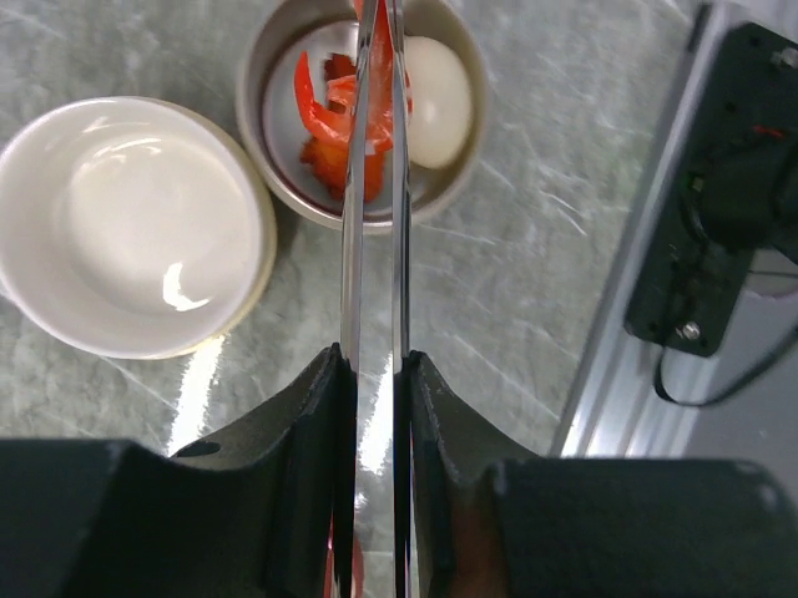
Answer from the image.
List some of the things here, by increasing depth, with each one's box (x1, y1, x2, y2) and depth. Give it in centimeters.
1. red object: [294, 0, 393, 153], 20.5 cm
2. white egg: [405, 37, 474, 169], 23.1 cm
3. metal bowl: [236, 0, 489, 233], 23.7 cm
4. white bowl: [0, 97, 277, 359], 24.2 cm

